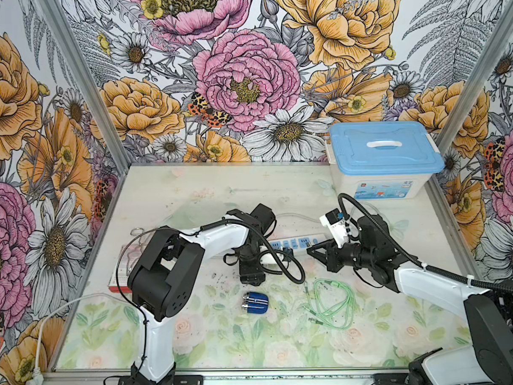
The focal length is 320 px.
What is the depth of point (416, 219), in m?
1.08
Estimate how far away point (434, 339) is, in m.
0.83
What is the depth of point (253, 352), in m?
0.81
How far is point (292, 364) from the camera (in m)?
0.80
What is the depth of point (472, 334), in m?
0.48
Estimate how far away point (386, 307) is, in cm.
89.0
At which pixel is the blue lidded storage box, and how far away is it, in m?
(368, 160), 1.016 m
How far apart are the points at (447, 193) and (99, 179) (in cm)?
124.5
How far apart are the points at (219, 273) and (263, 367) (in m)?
0.28
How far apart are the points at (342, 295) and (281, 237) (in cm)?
25.5
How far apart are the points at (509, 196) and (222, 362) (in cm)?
88.7
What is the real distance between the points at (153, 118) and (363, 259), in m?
0.83
